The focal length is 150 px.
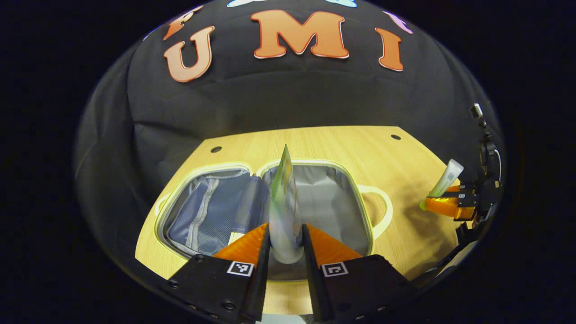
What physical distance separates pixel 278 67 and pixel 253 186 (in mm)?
519

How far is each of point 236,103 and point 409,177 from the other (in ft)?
2.53

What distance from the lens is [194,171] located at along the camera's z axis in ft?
1.24

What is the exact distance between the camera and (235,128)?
2.264 ft

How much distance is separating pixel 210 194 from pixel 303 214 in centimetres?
24.9

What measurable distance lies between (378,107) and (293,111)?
447 millimetres

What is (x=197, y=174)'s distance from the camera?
1.249ft

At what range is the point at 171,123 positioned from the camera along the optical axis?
59.6 centimetres

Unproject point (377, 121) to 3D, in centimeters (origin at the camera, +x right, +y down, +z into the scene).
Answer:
(49.4, -26.9, 65.1)

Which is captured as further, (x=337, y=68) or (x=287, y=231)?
(x=337, y=68)

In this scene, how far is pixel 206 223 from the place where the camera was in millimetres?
262

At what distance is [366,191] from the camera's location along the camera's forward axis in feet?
0.99

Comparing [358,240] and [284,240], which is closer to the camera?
[284,240]

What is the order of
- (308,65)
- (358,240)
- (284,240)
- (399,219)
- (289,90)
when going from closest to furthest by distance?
(284,240)
(358,240)
(399,219)
(308,65)
(289,90)

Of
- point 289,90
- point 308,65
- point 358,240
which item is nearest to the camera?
point 358,240

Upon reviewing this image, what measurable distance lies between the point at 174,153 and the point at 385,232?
105.1cm

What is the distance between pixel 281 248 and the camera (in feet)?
0.35

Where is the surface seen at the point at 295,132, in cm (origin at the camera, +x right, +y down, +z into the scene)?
(4.2, -18.6, 71.5)

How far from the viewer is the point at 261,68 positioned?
0.45 metres

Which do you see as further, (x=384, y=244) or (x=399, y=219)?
(x=399, y=219)

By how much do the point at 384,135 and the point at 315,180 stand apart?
537 mm

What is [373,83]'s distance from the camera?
48.7 cm

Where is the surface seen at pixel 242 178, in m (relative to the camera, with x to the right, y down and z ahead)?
(-0.124, 0.044, 0.379)
